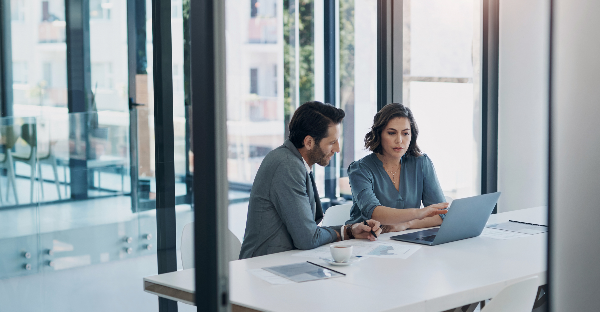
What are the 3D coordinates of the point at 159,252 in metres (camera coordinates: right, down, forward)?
(-0.80, 0.55, 2.97)

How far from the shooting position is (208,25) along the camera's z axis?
3.32 ft

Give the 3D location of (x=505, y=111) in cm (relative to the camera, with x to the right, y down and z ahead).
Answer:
(182, -39, 464)

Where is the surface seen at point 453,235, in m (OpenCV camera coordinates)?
(0.71, 0.37, 2.42)

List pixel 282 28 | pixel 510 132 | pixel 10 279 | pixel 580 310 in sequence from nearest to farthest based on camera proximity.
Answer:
pixel 580 310 < pixel 10 279 < pixel 282 28 < pixel 510 132

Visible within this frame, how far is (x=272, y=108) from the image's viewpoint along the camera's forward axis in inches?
151

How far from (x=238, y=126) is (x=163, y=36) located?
0.97m

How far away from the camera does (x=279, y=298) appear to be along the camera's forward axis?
162 centimetres

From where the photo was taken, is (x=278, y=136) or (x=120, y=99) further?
(x=278, y=136)

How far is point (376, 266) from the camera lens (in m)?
2.01

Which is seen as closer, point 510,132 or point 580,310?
point 580,310

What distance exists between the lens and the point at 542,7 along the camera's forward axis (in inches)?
171

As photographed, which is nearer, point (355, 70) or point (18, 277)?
point (18, 277)

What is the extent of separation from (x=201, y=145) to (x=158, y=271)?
7.06ft

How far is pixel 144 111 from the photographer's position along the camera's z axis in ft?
9.47

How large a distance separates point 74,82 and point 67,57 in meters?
0.13

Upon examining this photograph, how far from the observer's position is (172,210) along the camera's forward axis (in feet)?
9.82

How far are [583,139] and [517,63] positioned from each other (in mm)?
4204

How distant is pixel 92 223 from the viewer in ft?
9.06

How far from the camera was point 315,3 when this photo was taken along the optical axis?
3992 mm

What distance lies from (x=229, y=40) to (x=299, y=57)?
598 mm

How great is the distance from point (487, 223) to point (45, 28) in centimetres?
256

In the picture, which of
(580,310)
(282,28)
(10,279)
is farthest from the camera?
(282,28)
